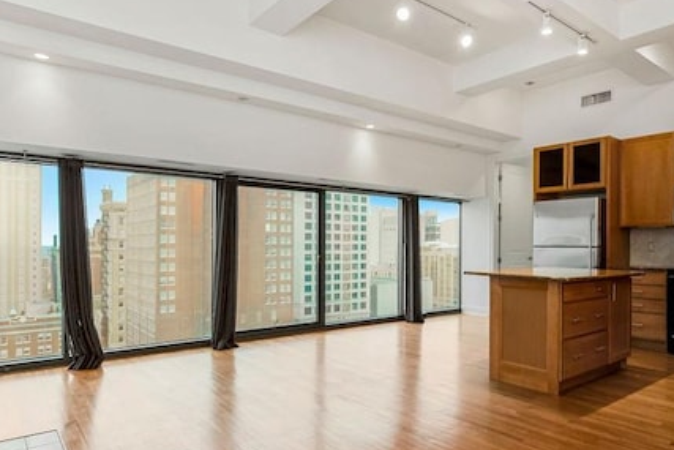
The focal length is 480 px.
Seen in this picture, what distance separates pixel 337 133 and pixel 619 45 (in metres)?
3.12

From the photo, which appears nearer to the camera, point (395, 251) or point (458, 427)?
point (458, 427)

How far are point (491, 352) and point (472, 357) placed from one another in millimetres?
840

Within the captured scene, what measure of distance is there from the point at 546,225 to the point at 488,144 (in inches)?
69.7

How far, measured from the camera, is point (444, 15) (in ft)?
15.6

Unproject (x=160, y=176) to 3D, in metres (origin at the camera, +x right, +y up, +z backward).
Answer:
(-1.88, 0.52, -5.24)

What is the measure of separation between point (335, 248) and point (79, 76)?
363 centimetres

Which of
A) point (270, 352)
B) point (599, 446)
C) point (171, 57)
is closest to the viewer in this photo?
point (599, 446)

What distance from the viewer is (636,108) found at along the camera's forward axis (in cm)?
587

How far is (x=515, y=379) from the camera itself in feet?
12.2

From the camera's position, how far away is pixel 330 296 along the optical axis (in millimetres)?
6555

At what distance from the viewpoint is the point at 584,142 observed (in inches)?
229

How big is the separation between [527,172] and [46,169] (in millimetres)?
6677

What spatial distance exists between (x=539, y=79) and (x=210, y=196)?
4432 millimetres

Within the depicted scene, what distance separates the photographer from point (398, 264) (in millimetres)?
7291

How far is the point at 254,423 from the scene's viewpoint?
308 centimetres

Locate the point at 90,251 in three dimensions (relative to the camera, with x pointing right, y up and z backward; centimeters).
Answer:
(-240, -27, -482)

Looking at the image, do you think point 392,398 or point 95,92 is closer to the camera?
point 392,398

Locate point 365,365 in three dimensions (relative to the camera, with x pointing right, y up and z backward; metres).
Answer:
(0.28, -1.35, -4.50)

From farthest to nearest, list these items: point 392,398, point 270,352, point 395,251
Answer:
point 395,251, point 270,352, point 392,398

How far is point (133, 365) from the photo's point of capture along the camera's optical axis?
4.64m

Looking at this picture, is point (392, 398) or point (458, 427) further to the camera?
point (392, 398)

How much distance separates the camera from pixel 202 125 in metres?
4.92
